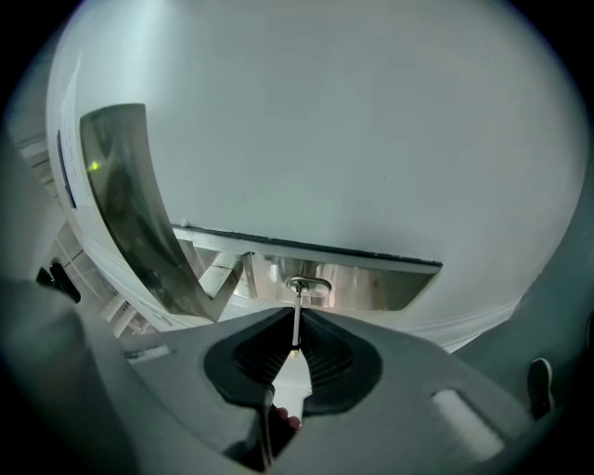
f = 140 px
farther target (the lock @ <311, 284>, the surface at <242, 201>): The lock @ <311, 284>.
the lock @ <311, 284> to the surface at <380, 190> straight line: 8.5 cm.
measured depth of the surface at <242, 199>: 8.6 cm.
